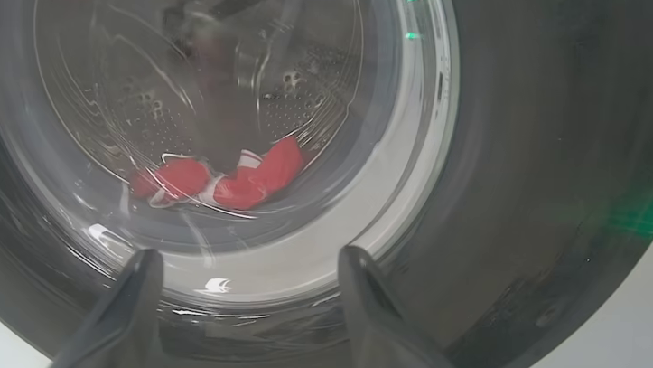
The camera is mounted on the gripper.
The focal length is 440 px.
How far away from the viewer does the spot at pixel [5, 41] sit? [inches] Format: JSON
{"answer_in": 11.6}
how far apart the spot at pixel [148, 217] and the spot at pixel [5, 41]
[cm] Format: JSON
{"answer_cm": 18.6}
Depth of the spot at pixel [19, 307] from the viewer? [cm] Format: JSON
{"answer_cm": 31.9}
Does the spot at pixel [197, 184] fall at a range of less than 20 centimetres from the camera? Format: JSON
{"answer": false}
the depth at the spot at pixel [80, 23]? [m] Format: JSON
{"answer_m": 0.329}
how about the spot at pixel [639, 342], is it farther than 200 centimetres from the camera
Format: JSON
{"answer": false}
